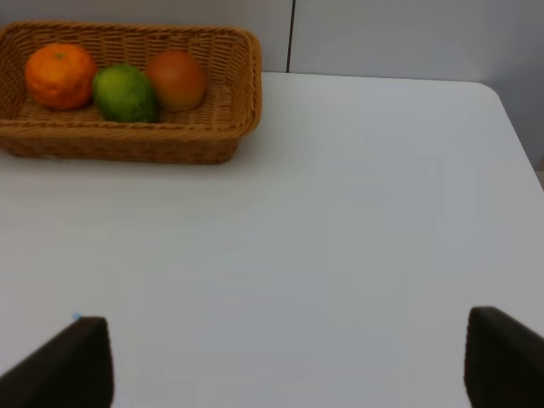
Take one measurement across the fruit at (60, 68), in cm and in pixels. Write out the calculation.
True span ~ 7.0 cm
Endpoints: (60, 43), (60, 109)
Apparent span = 109 - 43 = 66 px
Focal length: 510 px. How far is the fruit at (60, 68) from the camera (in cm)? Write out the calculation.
Depth = focal length * true span / apparent span = 510 * 7.0 / 66 = 54.1 cm
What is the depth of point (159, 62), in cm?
56.7
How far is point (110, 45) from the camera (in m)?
0.617
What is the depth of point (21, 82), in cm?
59.4
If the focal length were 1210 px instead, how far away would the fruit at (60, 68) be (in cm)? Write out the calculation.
Depth = focal length * true span / apparent span = 1210 * 7.0 / 66 = 128.3 cm
